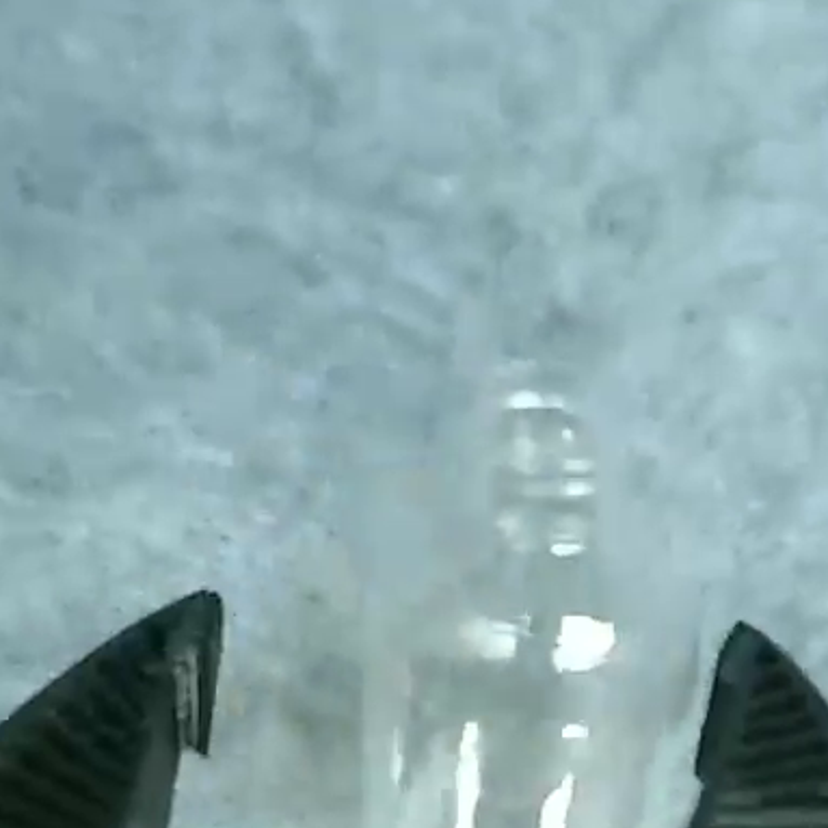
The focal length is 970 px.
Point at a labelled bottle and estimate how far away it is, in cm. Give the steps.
Pixel: (504, 779)
Edges: (366, 663), (623, 663)
Size in the image = 623 - 366 = 257 px
Physical size ~ 3.9 cm
Depth = focal length * physical size / size in the image = 970 * 3.9 / 257 = 14.7 cm
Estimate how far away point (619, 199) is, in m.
0.114
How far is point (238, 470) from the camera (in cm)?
13.8
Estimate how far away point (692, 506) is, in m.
0.134
